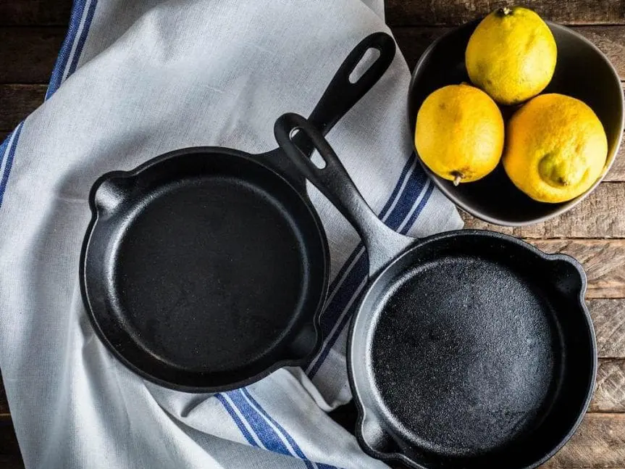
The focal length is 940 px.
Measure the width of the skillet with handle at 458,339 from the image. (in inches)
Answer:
Roughly 7.1 inches.
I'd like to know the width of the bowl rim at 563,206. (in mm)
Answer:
Roughly 137 millimeters.
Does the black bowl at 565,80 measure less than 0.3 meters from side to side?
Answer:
Yes.
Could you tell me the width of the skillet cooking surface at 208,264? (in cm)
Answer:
Roughly 14.9 centimeters.
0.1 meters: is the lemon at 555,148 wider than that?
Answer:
No.
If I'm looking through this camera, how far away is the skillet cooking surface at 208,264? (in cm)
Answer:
Roughly 63.5 centimeters.
